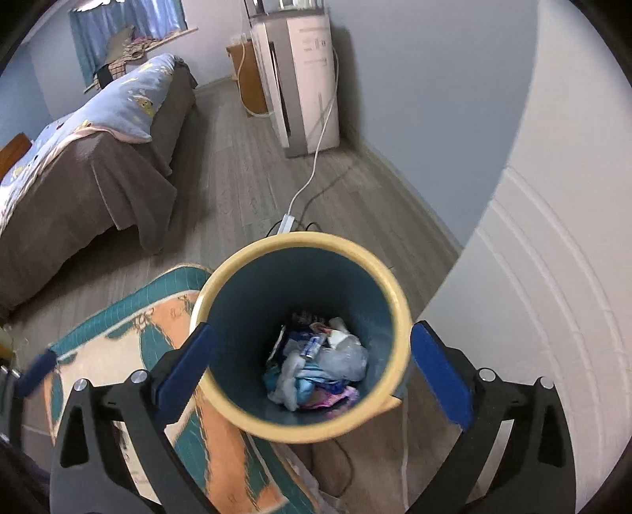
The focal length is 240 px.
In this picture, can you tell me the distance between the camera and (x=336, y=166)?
34.17 inches

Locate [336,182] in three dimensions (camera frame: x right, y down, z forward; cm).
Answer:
(8.2, -26.8, 81.4)

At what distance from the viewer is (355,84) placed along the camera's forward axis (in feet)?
2.26

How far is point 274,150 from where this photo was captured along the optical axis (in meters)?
0.99

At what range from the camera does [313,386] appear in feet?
1.26

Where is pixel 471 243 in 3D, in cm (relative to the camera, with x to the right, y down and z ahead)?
(20.3, -2.0, 26.3)

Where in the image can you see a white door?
[533, 316]

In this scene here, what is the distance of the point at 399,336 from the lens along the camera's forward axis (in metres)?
0.24

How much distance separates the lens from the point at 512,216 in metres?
0.18

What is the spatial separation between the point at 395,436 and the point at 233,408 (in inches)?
14.01

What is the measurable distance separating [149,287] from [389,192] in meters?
0.72

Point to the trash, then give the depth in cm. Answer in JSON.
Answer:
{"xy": [316, 364], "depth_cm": 38.2}

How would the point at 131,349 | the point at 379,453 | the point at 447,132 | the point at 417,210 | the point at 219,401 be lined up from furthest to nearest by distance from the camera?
1. the point at 417,210
2. the point at 447,132
3. the point at 379,453
4. the point at 131,349
5. the point at 219,401

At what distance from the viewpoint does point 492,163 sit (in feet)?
1.08

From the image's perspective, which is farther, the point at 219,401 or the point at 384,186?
the point at 384,186

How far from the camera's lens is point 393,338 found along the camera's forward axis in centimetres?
25.2

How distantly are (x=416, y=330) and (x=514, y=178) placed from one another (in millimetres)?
191

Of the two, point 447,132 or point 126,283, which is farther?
point 126,283

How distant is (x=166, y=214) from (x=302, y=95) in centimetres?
65.3
